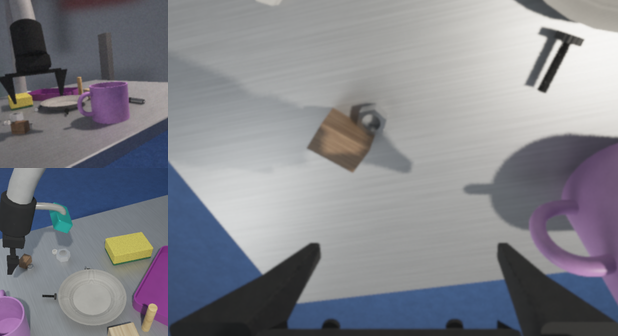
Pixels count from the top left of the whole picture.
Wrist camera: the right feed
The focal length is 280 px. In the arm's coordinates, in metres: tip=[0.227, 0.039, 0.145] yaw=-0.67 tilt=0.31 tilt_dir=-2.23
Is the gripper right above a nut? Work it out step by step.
Nut: at (369, 126)
Where the gripper would land: (414, 170)
Offset right in the image ≈ -0.027 m
Offset up in the image ≈ 0.036 m
Image right, in the arm's axes = (cos(yaw), sin(yaw)) = (cos(-0.67), sin(-0.67)) = (0.784, -0.621)
Image up, in the arm's axes = (-sin(yaw), cos(yaw)) = (0.621, 0.784)
Move = offset right · image right + offset up · image up = -0.027 · (0.784, -0.621) + 0.036 · (0.621, 0.784) = (0.001, 0.045) m
Target = tip + move = (0.227, 0.039) + (0.001, 0.045) = (0.228, 0.084) m
Distance to move = √(0.001² + 0.045²) = 0.045 m
Lined up (within 0.02 m)? 0.045 ≥ 0.02, so no
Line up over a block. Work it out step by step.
Block: at (340, 141)
Where the gripper would land: (414, 170)
Offset right in the image ≈ -0.039 m
Offset up in the image ≈ 0.035 m
Image right, in the arm's axes = (cos(yaw), sin(yaw)) = (cos(-0.67), sin(-0.67)) = (0.784, -0.621)
Image up, in the arm's axes = (-sin(yaw), cos(yaw)) = (0.621, 0.784)
Move = offset right · image right + offset up · image up = -0.039 · (0.784, -0.621) + 0.035 · (0.621, 0.784) = (-0.009, 0.052) m
Target = tip + move = (0.227, 0.039) + (-0.009, 0.052) = (0.218, 0.091) m
Distance to move = √((-0.009)² + 0.052²) = 0.053 m
Lined up to begin with (within 0.02 m)? 0.053 ≥ 0.02, so no
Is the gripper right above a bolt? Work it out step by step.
Bolt: at (558, 57)
Where the gripper would land: (414, 170)
Offset right in the image ≈ 0.078 m
Offset up in the image ≈ 0.079 m
Image right, in the arm's axes = (cos(yaw), sin(yaw)) = (cos(-0.67), sin(-0.67)) = (0.784, -0.621)
Image up, in the arm's axes = (-sin(yaw), cos(yaw)) = (0.621, 0.784)
Move = offset right · image right + offset up · image up = 0.078 · (0.784, -0.621) + 0.079 · (0.621, 0.784) = (0.110, 0.013) m
Target = tip + move = (0.227, 0.039) + (0.110, 0.013) = (0.337, 0.052) m
Distance to move = √(0.110² + 0.013²) = 0.111 m
Lined up (within 0.02 m)? 0.111 ≥ 0.02, so no
